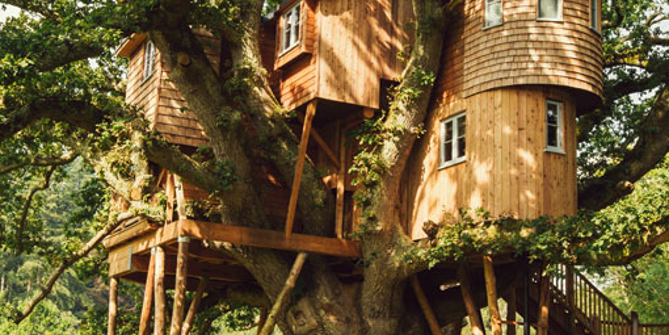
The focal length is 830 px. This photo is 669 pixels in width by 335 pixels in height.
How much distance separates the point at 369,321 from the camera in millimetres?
16194

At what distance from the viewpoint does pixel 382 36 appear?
17.3 meters

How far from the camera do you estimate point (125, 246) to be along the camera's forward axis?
17660 mm

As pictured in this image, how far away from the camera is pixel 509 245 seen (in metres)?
14.2

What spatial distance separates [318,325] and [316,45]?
542 cm

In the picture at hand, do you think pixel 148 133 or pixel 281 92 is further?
pixel 281 92

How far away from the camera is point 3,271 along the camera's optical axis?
218 feet

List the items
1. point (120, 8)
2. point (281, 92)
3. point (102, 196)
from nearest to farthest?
point (120, 8), point (281, 92), point (102, 196)

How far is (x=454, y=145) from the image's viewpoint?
15.9m

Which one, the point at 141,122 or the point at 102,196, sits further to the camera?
the point at 102,196

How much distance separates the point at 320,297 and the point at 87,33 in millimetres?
6670

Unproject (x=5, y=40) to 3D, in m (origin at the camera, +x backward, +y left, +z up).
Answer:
(-14.42, 5.82, 2.25)

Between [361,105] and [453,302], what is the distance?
4.44 meters

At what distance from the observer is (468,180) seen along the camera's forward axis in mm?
15294

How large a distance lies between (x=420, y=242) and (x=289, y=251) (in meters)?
2.55

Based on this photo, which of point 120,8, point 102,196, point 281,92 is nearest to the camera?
point 120,8

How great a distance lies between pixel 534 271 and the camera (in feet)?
54.0

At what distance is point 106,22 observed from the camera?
13819mm

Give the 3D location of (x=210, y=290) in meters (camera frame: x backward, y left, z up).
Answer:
(-20.52, 3.06, -3.03)

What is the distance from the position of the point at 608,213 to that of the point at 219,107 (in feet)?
23.3

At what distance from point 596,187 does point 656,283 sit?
1861cm

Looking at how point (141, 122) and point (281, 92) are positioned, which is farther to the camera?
point (281, 92)

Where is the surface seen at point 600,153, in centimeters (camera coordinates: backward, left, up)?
(-1951, -607, 34)
